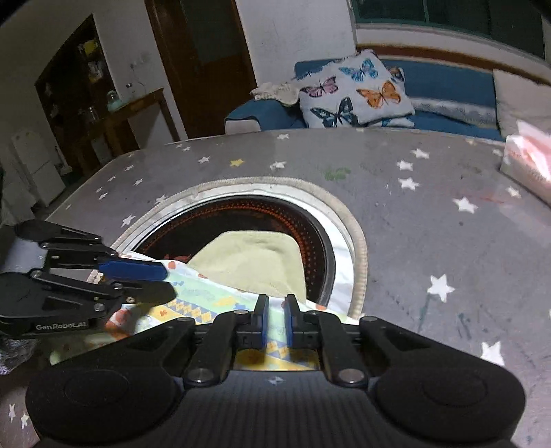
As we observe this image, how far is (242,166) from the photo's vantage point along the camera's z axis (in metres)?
0.369

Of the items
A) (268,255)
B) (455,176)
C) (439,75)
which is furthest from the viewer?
(439,75)

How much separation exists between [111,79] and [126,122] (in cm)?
57.1

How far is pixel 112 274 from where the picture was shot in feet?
0.549

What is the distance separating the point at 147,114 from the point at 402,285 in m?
2.823

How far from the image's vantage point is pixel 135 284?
0.163 meters

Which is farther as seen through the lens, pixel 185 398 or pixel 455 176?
pixel 455 176

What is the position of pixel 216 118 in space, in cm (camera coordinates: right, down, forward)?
(-55.1, -112.1, 217.8)

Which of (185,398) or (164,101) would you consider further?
(164,101)

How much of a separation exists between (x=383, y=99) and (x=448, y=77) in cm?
58.5

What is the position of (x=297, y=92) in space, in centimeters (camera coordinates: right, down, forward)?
(12.8, -83.1, 129.6)

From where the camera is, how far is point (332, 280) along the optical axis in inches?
7.59

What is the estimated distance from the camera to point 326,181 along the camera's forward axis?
0.964 feet

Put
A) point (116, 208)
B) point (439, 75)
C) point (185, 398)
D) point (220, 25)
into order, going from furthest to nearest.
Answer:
1. point (220, 25)
2. point (439, 75)
3. point (116, 208)
4. point (185, 398)

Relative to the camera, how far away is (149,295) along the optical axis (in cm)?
17.0

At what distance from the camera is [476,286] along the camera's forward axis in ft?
0.491

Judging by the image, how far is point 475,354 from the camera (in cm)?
11.5

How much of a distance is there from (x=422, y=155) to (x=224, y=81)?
2140 mm

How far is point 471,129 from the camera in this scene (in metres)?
1.073

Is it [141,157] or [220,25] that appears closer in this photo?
[141,157]

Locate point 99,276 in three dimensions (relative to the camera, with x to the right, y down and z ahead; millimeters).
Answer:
(-212, 47, 252)

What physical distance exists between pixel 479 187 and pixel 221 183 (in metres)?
0.340

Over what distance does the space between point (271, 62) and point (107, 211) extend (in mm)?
1755
